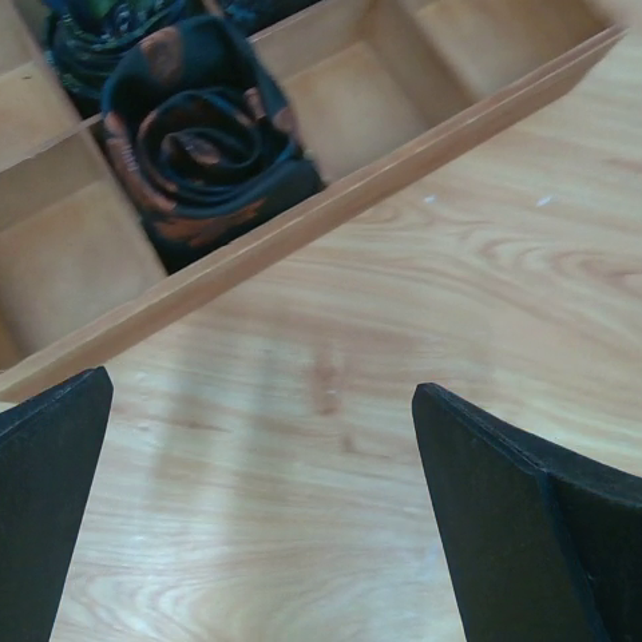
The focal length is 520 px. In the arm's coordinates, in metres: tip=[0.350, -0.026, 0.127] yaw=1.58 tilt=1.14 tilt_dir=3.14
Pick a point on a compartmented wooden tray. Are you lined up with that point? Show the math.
Compartmented wooden tray: pixel (43, 268)
Spot straight below the gripper: (257, 424)
Gap right in the picture ~ -0.111 m
Gap up in the picture ~ 0.075 m
Picture right, in the arm's axes = (cos(yaw), sin(yaw)) = (cos(1.58), sin(1.58)) = (-0.009, 1.000)
Picture up, in the arm's axes = (-sin(yaw), cos(yaw)) = (-1.000, -0.009)
Move = gap right * picture right + gap up * picture up = -0.111 * (-0.009, 1.000) + 0.075 * (-1.000, -0.009) = (-0.074, -0.112) m
New position = tip + move = (0.350, -0.026) + (-0.074, -0.112) = (0.276, -0.138) m
Distance to move = sqrt((-0.074)**2 + (-0.112)**2) = 0.134 m
Lined up (within 0.02 m)? 0.134 >= 0.02, so no
